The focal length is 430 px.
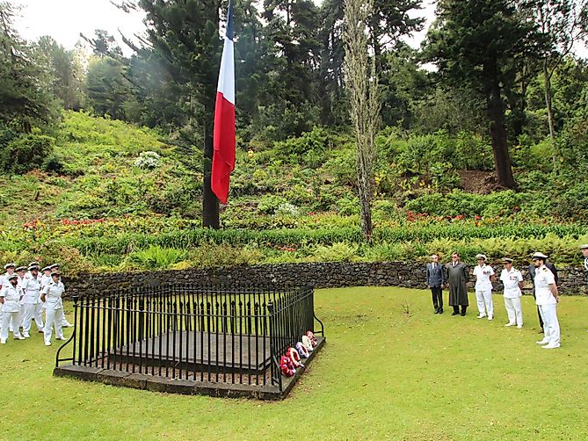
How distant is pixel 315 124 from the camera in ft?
111

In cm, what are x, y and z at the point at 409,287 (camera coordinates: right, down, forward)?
(370, 216, 1395)

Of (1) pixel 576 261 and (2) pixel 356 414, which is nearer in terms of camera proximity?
(2) pixel 356 414

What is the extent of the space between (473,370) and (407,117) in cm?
2984

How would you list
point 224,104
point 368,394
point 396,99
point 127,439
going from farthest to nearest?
1. point 396,99
2. point 224,104
3. point 368,394
4. point 127,439

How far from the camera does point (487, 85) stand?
23.0 metres

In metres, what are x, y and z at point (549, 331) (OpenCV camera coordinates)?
(4.59, 2.00, 7.80)

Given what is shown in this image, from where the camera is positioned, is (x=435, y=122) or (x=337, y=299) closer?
(x=337, y=299)

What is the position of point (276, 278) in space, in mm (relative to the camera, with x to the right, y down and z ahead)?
(-582, 1931, 14332)

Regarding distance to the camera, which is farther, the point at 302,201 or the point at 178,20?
the point at 302,201

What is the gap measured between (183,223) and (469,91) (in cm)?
1790

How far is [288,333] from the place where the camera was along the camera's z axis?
7057 millimetres

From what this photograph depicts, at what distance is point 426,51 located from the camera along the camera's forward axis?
74.2 feet

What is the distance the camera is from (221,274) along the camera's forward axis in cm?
1421

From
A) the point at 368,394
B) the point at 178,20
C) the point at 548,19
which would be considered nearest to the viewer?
the point at 368,394

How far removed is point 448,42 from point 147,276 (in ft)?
60.1

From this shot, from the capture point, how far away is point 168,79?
16.6 meters

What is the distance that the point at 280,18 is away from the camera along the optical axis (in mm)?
36990

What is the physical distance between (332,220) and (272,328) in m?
13.7

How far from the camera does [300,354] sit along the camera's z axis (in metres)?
7.04

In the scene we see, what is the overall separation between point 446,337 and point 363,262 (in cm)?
587

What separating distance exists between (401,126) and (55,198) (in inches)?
922

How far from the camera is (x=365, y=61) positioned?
16778 mm
